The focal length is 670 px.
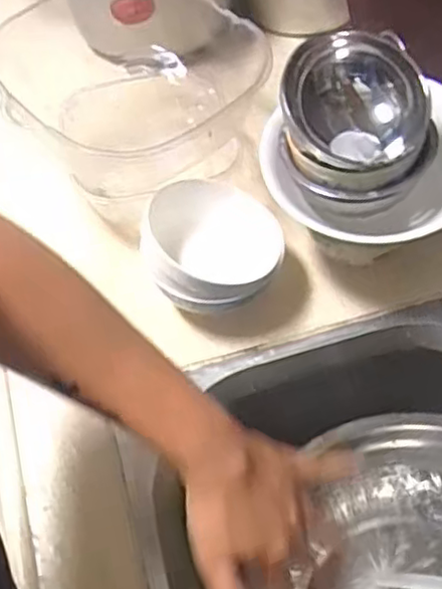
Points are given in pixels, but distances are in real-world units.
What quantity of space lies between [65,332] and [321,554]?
0.310m

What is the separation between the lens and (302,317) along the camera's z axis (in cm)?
64.0

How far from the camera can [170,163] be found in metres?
0.646

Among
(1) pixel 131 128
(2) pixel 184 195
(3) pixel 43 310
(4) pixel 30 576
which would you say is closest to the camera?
(3) pixel 43 310

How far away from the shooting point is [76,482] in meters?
0.549

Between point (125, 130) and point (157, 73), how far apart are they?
10.2cm

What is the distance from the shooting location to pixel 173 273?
1.886 ft

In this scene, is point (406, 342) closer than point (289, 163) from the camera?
No

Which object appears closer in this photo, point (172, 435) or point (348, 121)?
point (172, 435)

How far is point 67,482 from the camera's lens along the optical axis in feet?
1.800

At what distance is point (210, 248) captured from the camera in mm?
683

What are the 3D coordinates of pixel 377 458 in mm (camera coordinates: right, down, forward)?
(124, 130, 534)

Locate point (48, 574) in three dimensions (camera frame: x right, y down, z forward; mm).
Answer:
(-131, 213, 519)

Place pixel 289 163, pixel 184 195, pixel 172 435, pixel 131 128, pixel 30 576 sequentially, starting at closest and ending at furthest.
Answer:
pixel 172 435 → pixel 30 576 → pixel 289 163 → pixel 184 195 → pixel 131 128

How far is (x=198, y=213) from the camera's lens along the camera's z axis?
0.664m

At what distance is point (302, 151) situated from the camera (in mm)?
561

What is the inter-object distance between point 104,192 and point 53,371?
0.295 meters

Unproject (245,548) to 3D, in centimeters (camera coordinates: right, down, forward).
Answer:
(1.6, 16.1, 43.3)

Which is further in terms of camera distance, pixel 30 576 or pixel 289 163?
pixel 289 163

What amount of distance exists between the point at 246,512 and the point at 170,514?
135 millimetres

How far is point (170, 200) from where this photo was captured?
2.066 feet

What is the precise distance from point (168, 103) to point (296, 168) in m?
0.233

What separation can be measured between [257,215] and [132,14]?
1.110ft
